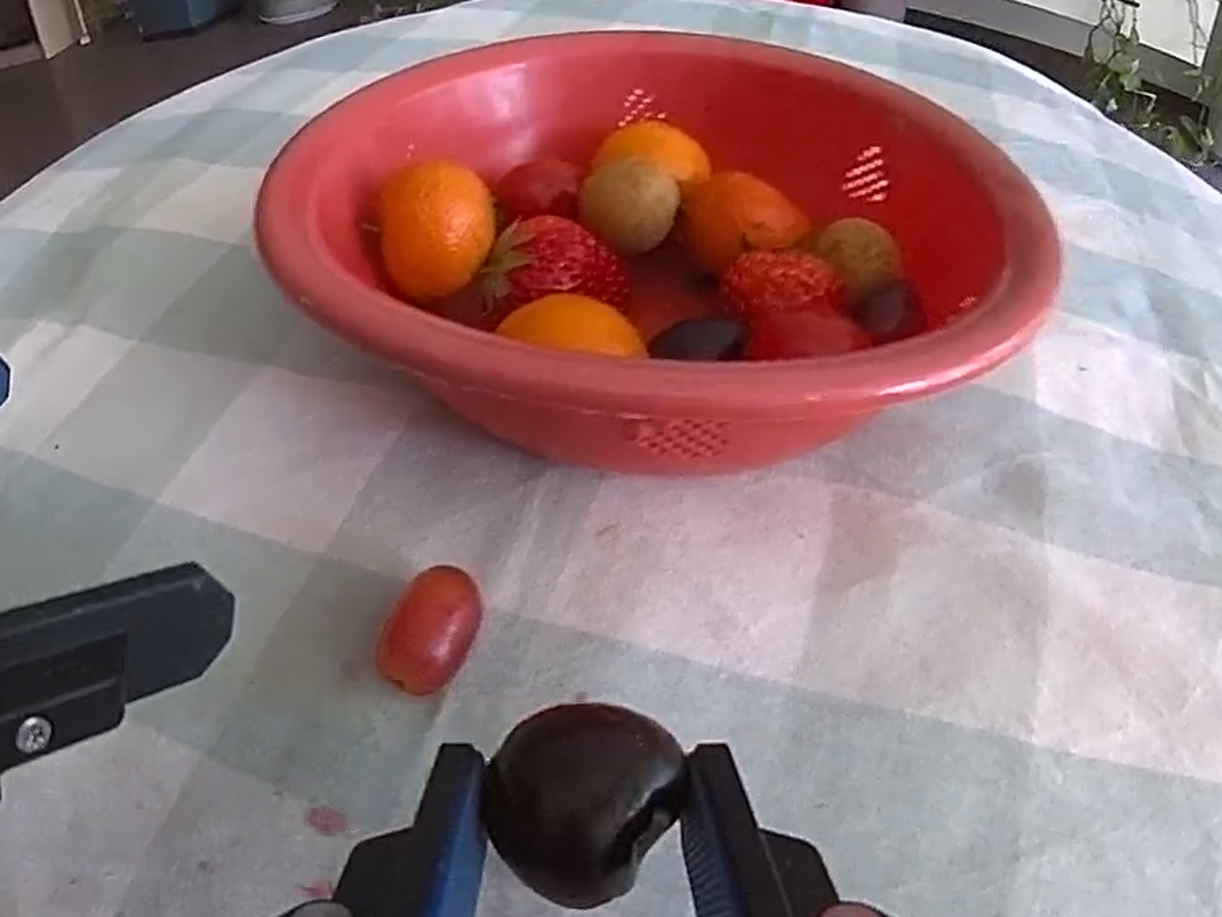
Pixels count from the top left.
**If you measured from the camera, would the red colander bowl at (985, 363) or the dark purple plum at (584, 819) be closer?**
dark purple plum

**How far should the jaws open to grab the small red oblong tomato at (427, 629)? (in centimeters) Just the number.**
1.7

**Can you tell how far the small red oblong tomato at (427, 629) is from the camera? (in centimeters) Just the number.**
15.7

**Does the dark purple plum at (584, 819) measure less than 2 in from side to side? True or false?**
True.

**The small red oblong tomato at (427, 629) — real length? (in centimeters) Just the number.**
2.7

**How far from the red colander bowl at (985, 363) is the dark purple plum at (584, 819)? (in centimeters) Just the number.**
10.4

